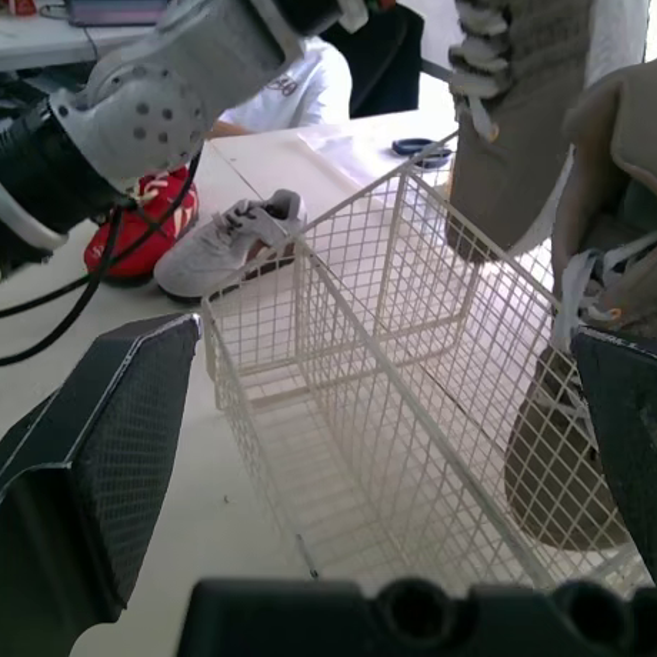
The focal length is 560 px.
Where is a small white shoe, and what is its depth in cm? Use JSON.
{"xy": [222, 246], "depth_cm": 50.4}
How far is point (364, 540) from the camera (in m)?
0.35
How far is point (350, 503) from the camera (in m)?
0.37
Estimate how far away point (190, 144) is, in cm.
26.8
